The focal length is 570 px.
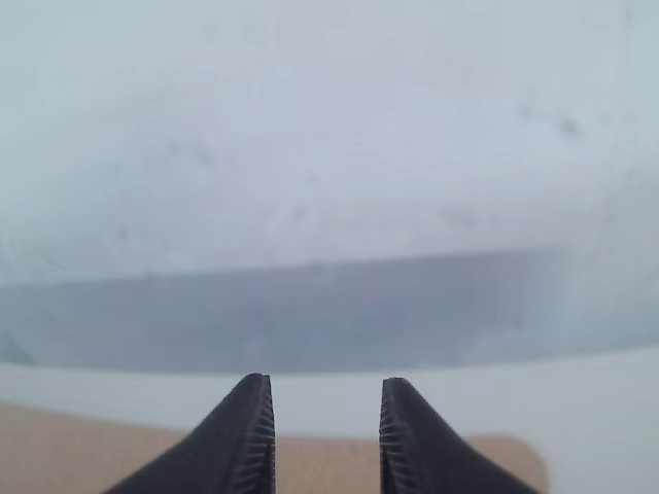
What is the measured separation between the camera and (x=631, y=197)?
62.4 centimetres

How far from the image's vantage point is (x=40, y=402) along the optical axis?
48.9cm

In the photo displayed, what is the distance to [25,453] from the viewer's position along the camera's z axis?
450 mm

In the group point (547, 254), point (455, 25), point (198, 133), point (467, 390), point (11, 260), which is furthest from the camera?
point (11, 260)

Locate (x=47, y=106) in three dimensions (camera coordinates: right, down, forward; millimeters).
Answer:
(-369, -196, 609)

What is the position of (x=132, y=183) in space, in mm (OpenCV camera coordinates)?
(-272, -101, 704)

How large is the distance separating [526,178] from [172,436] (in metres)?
0.477

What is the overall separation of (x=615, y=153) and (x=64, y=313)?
944 millimetres

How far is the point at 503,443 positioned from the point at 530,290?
43.2 cm

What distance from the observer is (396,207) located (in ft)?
2.275

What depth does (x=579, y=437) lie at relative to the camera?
376 mm

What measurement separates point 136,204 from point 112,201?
0.124 ft

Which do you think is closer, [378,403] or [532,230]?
[378,403]

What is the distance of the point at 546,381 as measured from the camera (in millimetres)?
414

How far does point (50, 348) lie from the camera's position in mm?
1041

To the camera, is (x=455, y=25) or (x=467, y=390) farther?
(x=455, y=25)

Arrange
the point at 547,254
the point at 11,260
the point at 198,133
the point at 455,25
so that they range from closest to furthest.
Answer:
the point at 455,25 → the point at 198,133 → the point at 547,254 → the point at 11,260

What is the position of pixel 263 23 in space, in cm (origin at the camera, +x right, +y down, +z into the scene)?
(-7.3, -23.3, 51.0)

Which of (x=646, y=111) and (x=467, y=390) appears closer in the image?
(x=467, y=390)

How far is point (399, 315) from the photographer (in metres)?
0.852

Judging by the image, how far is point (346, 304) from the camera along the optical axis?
0.845 m

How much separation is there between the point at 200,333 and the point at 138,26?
566 millimetres

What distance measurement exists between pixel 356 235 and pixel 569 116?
12.53 inches
